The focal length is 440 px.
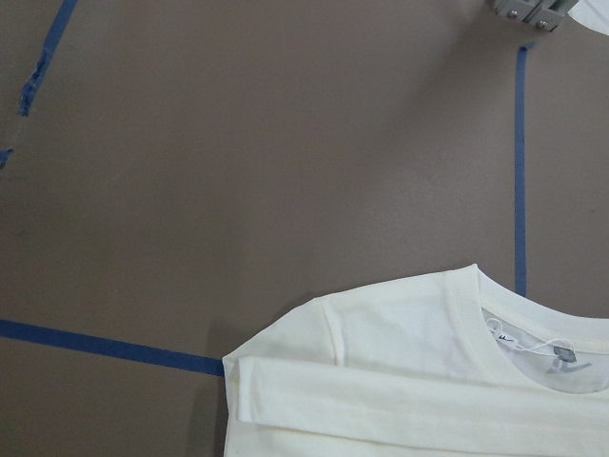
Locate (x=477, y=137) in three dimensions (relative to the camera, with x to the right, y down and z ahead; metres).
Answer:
(0.153, -0.083, 0.392)

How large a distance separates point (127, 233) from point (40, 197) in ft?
0.207

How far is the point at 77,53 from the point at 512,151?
1.213 ft

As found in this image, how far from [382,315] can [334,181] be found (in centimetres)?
10.9

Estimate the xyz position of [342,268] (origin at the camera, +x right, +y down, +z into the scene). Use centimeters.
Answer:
(2.8, 2.8, 32.8)

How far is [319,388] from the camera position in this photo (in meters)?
0.294

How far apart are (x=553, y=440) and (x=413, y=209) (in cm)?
19.6

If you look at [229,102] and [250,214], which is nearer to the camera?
[250,214]

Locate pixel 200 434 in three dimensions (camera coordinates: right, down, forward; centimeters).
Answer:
(-6.5, 12.6, 27.5)

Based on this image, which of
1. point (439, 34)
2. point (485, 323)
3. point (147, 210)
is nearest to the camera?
point (147, 210)

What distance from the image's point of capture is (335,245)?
1.091 feet

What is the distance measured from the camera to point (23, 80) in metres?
0.321

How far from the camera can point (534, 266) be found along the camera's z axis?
365 millimetres

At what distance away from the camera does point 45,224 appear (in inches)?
11.58

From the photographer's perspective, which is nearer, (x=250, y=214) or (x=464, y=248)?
(x=250, y=214)

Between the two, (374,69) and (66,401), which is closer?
(66,401)

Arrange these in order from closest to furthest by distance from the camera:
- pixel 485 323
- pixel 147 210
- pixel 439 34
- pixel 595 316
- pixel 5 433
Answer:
1. pixel 5 433
2. pixel 147 210
3. pixel 485 323
4. pixel 595 316
5. pixel 439 34

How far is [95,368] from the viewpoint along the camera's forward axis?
0.273 m

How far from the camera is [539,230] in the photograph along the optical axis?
37.7cm

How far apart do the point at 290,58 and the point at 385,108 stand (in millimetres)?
91

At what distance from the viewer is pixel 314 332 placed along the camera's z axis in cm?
30.5

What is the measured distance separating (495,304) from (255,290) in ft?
0.609

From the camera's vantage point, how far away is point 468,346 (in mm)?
328
